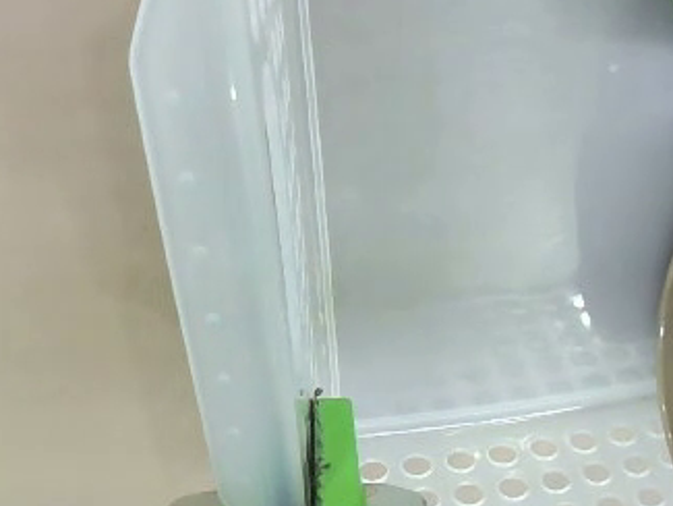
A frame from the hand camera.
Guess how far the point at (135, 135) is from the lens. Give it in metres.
0.164 m or so.

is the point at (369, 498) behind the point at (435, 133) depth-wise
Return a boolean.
False

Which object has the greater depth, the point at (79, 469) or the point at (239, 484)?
The point at (79, 469) is farther.

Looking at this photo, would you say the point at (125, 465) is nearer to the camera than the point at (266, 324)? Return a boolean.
False

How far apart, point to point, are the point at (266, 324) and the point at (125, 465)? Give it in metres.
Around 0.144 m, point to point.

